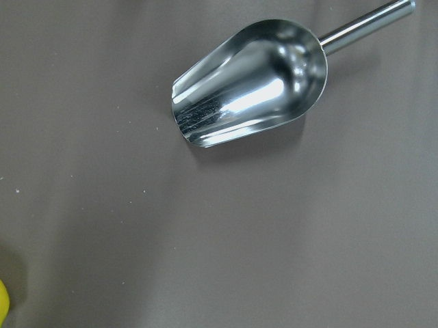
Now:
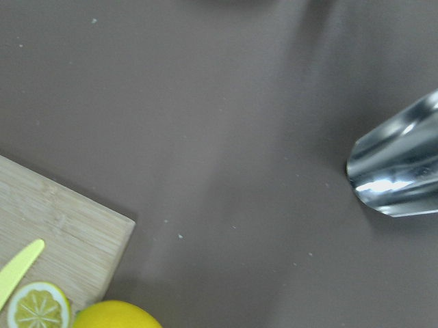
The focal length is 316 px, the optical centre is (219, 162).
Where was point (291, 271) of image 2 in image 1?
[128, 210]
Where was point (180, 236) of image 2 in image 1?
[17, 191]
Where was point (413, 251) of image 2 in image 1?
[233, 177]
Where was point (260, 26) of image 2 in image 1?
out of view
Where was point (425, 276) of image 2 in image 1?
[243, 197]
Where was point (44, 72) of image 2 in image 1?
out of view
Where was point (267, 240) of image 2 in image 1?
[104, 184]
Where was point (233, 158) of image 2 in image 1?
[65, 110]
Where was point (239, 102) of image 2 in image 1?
[68, 55]
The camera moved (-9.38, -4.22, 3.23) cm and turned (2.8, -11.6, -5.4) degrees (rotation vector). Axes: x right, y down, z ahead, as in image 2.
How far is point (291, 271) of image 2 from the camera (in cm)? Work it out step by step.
Same point in image 1: (128, 210)
Lens distortion: small
Corrected for the turn = (128, 210) rotated by (-2.8, 11.6, 5.4) degrees = (189, 218)
Disparity in x = 189 − 291 = -102 px
Pixels from centre = 189 − 219 = -30 px
Depth = (focal length × move right − pixels from centre × move ahead) / disparity = (316 × (-9.38) − (-30) × 3.23) / (-102) = (-2964.08 − (-96.9)) / (-102) = -2867.18 / (-102) = 28.1 cm
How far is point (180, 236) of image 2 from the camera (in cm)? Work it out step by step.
Same point in image 1: (17, 191)
Lens distortion: small
Corrected for the turn = (17, 191) rotated by (-2.8, 11.6, 5.4) degrees = (95, 188)
Disparity in x = 95 − 180 = -85 px
Pixels from centre = 95 − 219 = -124 px
Depth = (focal length × move right − pixels from centre × move ahead) / disparity = (316 × (-9.38) − (-124) × 3.23) / (-85) = (-2964.08 − (-400.52)) / (-85) = -2563.56 / (-85) = 30.2 cm
